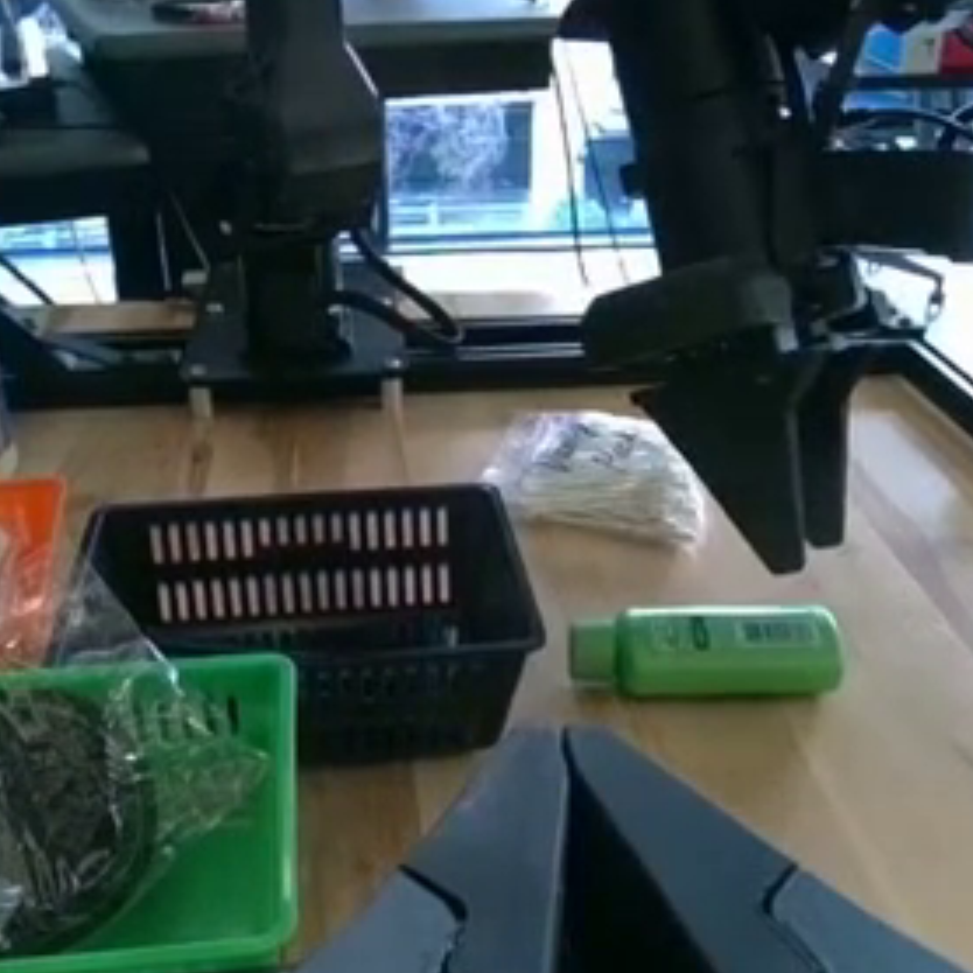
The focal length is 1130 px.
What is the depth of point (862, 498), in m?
0.553
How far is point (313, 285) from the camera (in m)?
0.635
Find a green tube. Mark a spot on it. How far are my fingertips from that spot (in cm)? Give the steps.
Where the fingertips would meet: pixel (576, 760), depth ~ 10.9 cm
Green tube: pixel (708, 652), depth ~ 40.7 cm
Forward = object depth - fingertip depth = 40.7 - 10.9 = 29.8 cm
Right of the fingertips ~ 7.6 cm
Down from the fingertips ~ 1.2 cm
Total distance = sqrt(forward**2 + right**2 + down**2) = sqrt(29.8**2 + 7.6**2 + 1.2**2) = 30.8 cm
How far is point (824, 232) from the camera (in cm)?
37.1
